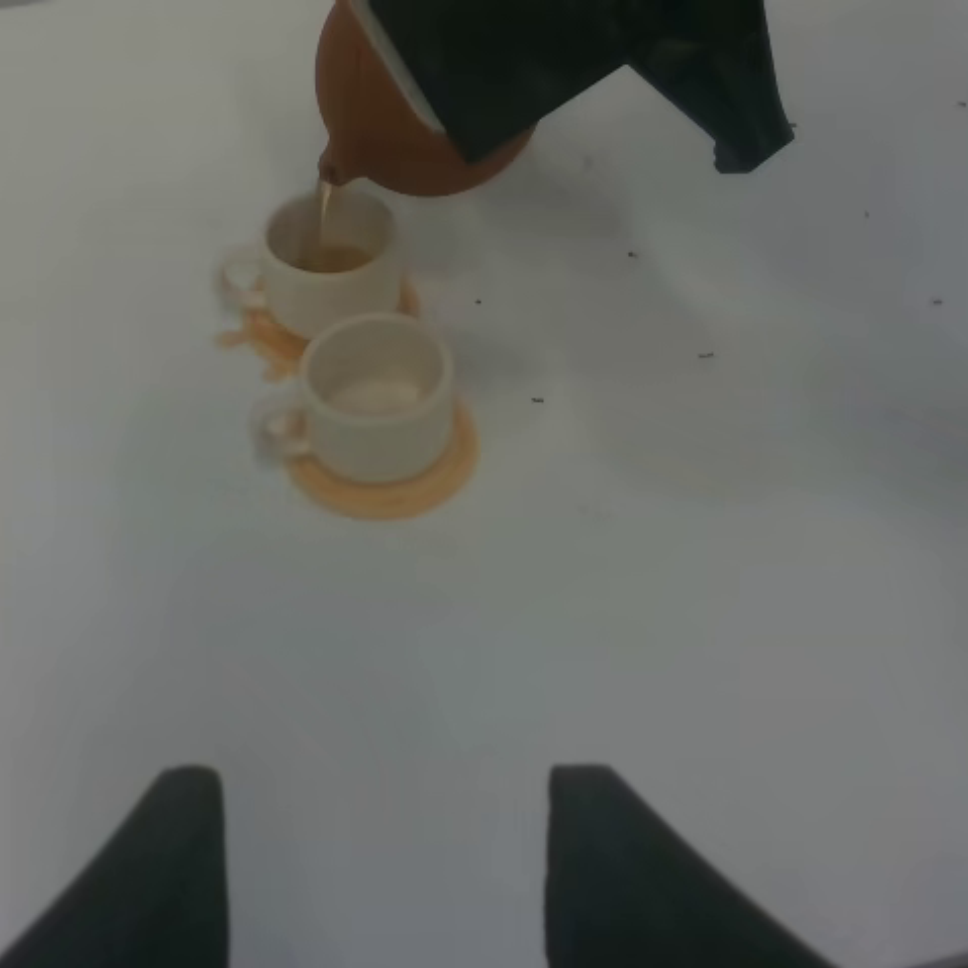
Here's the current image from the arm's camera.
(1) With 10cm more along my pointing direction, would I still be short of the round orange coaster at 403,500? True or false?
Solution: True.
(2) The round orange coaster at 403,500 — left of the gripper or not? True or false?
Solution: False.
